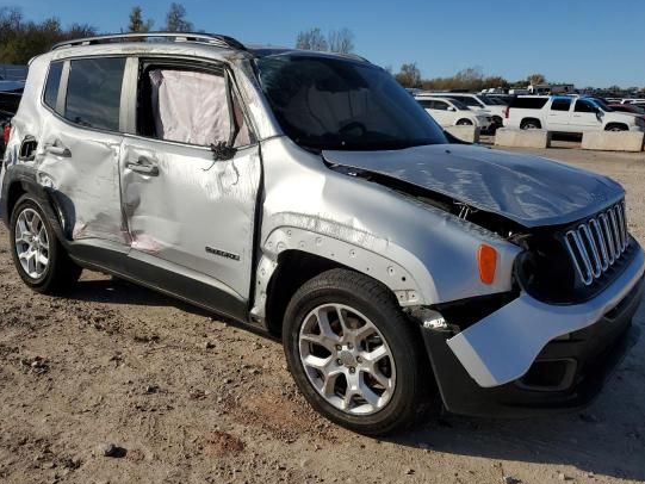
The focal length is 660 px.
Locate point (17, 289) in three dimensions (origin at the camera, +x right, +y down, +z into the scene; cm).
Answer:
(-250, 39, 540)

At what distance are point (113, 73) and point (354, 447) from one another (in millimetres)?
2967

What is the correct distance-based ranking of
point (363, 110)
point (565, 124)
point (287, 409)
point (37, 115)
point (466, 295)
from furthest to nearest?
point (565, 124) → point (37, 115) → point (363, 110) → point (287, 409) → point (466, 295)

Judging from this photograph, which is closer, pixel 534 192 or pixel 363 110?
pixel 534 192

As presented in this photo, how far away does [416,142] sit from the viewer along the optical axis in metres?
4.22

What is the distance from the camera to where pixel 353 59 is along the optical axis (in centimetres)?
475

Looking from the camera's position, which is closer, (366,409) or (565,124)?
(366,409)

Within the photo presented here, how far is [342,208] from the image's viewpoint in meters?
3.16

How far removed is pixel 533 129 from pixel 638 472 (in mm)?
23978

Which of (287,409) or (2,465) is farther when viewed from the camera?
(287,409)

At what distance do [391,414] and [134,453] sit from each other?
1.22m

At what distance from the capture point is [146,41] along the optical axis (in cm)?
441

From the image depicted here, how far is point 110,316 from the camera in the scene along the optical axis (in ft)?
15.9

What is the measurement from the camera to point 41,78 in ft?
17.1

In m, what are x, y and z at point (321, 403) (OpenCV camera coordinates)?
(-0.01, 0.83, 3.38)

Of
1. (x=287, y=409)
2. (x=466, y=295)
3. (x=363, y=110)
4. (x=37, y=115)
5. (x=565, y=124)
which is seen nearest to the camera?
(x=466, y=295)

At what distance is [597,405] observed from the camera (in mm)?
3716

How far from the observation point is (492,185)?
129 inches

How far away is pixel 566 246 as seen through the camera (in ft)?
10.1

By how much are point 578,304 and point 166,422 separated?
6.88ft

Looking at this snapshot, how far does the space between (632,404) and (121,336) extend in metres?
3.21

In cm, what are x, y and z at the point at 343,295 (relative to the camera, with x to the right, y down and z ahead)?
(10, 25, 313)

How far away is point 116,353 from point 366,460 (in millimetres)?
1905
